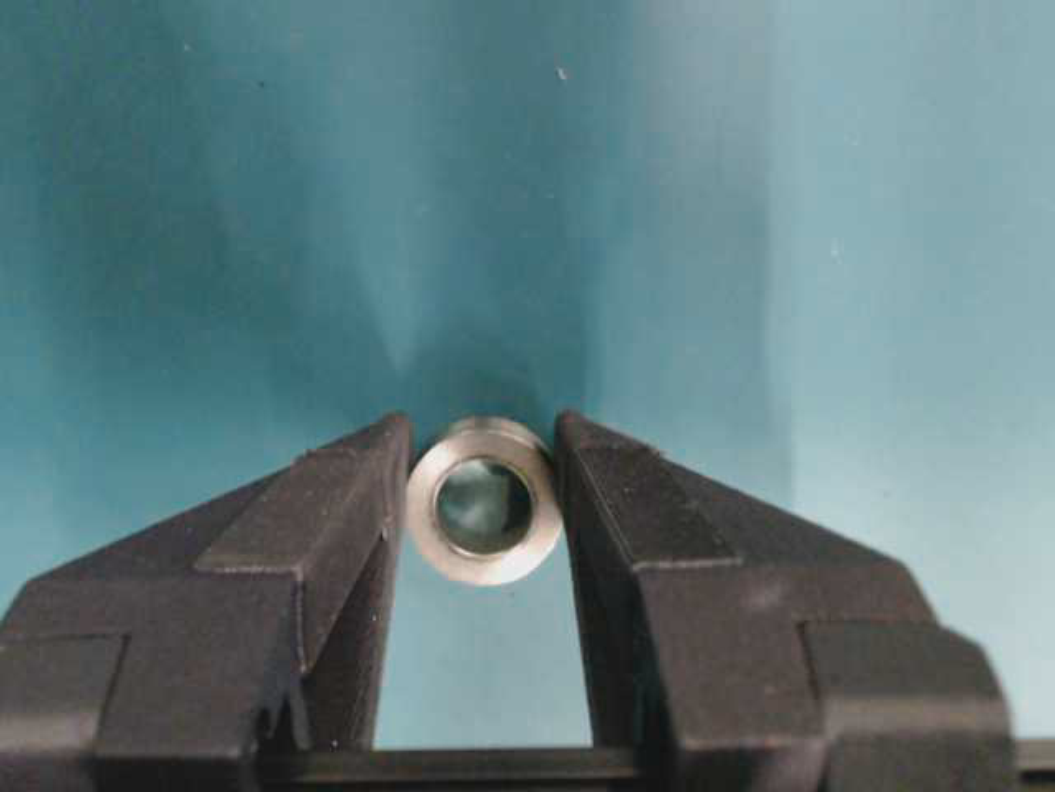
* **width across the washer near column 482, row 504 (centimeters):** 2
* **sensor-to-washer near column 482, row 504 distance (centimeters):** 16
